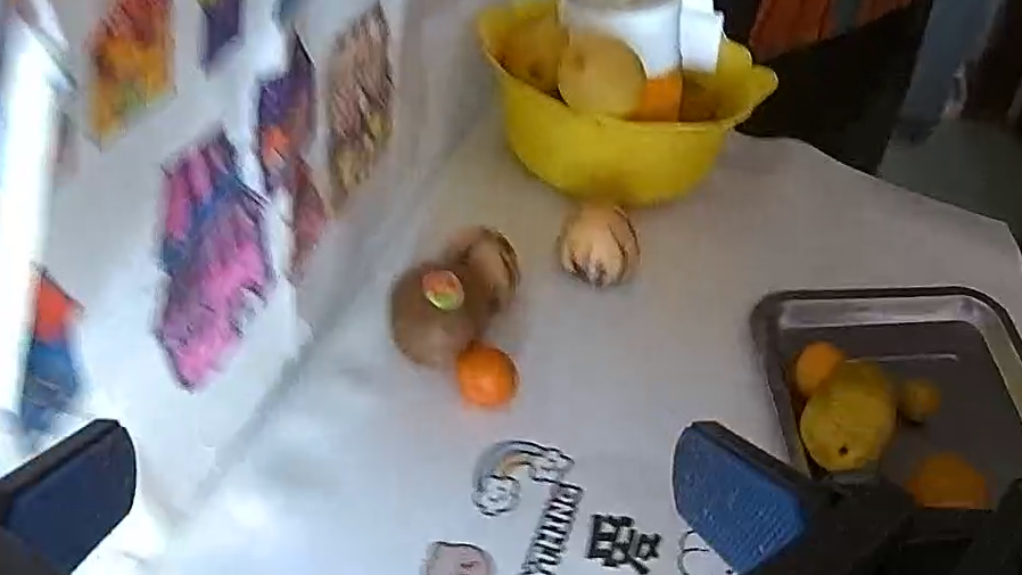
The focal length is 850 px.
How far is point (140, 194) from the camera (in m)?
0.292
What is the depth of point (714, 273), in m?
0.557
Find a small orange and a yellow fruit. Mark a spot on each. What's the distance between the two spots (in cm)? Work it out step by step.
Small orange: at (487, 371), depth ≈ 45.0 cm
Yellow fruit: at (601, 73), depth ≈ 51.3 cm
Offset across the image ≈ 19.1 cm
Depth offset = 51.3 - 45.0 = 6.3 cm
Straight-line distance = √(offset across the image² + depth offset²) = √(19.1² + 6.3²) = 20.1 cm
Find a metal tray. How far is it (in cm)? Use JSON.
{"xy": [949, 336], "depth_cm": 49.2}
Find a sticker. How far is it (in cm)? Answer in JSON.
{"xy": [215, 259], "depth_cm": 35.4}
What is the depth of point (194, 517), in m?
0.391
